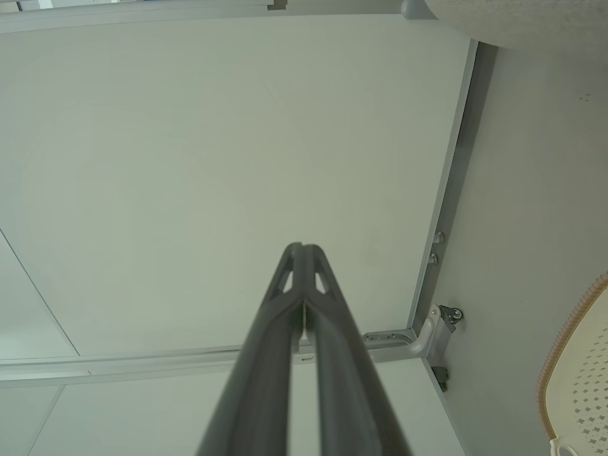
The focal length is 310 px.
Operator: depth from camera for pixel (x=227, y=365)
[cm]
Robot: 101.2 cm
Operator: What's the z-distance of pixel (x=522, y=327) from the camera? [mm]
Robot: 678 mm
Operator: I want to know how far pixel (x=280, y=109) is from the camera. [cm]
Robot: 69.1 cm
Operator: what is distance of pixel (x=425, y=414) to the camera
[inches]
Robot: 33.1 in
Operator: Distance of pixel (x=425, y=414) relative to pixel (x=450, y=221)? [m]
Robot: 0.541 m
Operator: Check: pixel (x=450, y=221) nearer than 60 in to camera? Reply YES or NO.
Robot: YES
